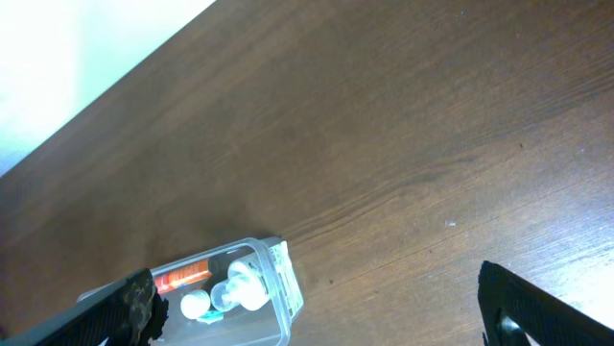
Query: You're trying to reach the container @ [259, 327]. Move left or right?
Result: left
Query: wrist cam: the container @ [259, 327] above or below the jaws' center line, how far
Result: 33.6 cm down
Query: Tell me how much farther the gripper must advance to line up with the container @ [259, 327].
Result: 25.6 cm
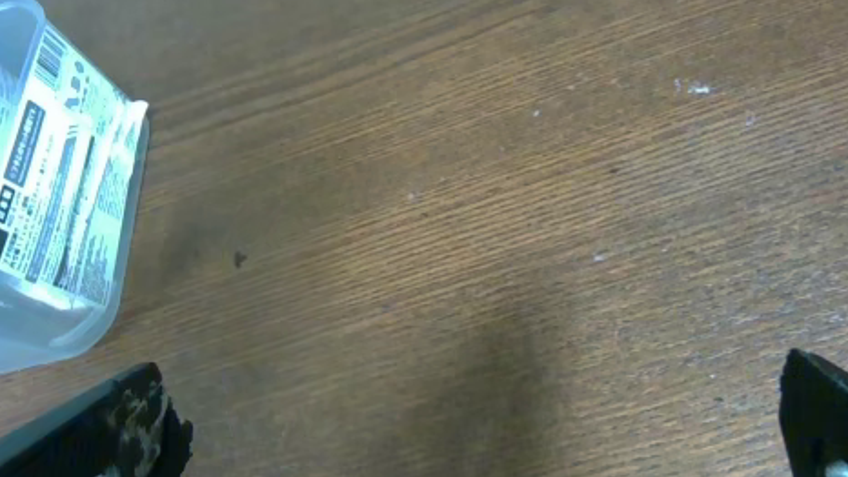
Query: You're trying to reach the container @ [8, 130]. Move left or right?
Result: left
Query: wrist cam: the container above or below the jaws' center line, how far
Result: 1.0 cm up
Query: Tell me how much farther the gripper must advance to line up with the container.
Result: 9.7 cm
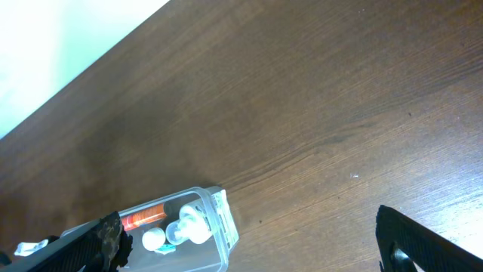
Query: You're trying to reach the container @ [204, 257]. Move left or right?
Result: left
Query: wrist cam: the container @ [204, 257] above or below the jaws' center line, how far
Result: 33.6 cm down
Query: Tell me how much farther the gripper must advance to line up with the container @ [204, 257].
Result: 25.6 cm
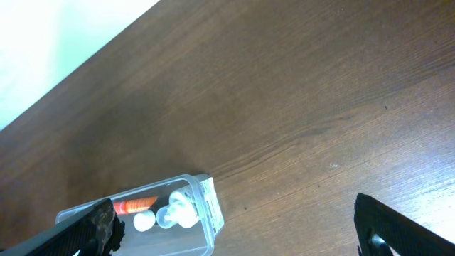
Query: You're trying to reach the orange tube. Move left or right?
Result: left
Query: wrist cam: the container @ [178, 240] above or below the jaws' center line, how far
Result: 34.3 cm down
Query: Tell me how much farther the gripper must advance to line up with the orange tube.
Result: 28.8 cm
